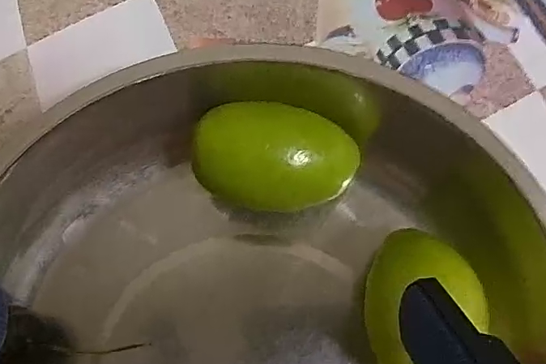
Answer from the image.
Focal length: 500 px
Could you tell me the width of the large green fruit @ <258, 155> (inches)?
Around 1.4 in across.
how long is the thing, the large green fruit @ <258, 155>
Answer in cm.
Maybe 5.6 cm.
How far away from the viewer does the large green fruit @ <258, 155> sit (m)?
0.158 m from the camera.
